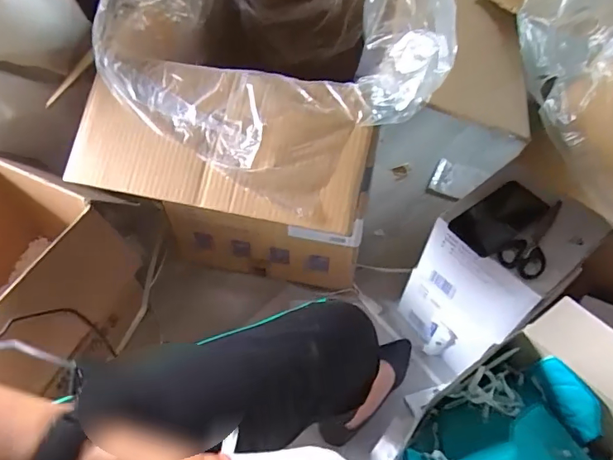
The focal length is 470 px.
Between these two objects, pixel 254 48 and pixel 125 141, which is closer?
pixel 125 141

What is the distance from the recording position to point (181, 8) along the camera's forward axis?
77.0cm

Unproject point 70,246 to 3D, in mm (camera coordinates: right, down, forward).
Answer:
(-383, 26, 744)

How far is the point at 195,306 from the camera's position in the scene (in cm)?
105.0

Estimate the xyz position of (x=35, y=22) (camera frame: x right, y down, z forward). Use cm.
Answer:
(-43.0, -32.9, 72.6)

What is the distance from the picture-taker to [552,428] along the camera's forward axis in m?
0.639

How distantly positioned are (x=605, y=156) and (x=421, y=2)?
34.7cm

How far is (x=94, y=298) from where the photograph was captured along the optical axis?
30.70 inches

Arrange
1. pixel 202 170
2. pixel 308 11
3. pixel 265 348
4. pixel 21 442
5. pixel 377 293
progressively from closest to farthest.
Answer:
pixel 21 442
pixel 265 348
pixel 202 170
pixel 308 11
pixel 377 293

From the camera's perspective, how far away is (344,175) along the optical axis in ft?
1.879

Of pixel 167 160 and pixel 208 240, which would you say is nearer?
pixel 167 160

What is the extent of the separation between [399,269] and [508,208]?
27.0 cm

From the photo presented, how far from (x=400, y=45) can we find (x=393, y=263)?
1.975ft

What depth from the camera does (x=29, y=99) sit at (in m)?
0.809

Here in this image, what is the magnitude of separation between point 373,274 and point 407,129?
0.480 meters

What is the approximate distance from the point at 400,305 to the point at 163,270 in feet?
1.767

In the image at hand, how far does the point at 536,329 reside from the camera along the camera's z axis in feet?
2.112

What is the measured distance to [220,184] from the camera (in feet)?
1.902

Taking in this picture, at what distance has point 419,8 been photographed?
72.3cm

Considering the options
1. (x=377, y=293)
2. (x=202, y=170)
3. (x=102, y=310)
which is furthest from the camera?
(x=377, y=293)

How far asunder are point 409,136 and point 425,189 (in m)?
0.200

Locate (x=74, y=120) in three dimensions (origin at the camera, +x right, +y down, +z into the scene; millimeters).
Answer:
(-429, -202, 845)

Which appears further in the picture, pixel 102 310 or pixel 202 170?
pixel 102 310
